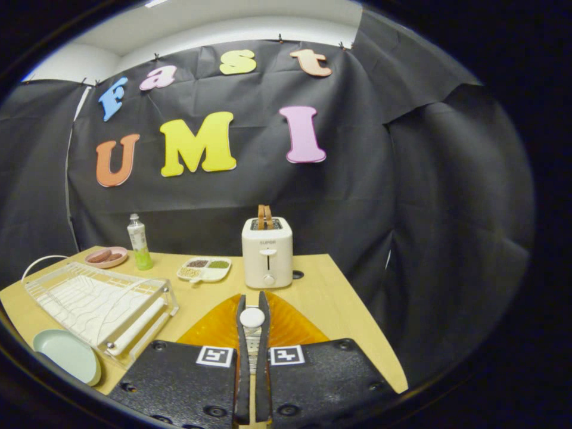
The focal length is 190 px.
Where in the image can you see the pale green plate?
(68, 355)

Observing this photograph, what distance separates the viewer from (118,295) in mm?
277

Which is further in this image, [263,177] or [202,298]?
[263,177]

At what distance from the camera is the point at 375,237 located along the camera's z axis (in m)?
0.819

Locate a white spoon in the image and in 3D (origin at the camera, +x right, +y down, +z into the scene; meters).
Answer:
(252,318), at (-0.017, 0.069, 0.095)

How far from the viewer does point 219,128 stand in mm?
685

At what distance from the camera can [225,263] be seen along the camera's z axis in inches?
22.66

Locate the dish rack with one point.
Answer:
[99,304]

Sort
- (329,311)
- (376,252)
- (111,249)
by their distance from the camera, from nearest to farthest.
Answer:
(329,311), (111,249), (376,252)

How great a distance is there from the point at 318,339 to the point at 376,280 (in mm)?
966

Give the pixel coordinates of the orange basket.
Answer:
(290, 328)

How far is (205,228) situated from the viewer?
73.0 centimetres

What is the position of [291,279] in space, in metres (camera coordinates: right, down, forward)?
(0.017, 0.183, 0.448)

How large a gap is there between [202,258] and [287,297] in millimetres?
368

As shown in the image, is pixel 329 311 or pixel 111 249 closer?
pixel 329 311

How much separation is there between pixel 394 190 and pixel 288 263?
67.1 cm

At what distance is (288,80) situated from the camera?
68.4cm

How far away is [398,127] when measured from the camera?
64.4 centimetres

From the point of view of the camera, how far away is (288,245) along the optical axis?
43.4 cm

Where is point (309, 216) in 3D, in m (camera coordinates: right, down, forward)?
(0.096, 0.009, 0.780)

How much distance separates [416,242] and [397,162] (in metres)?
0.397
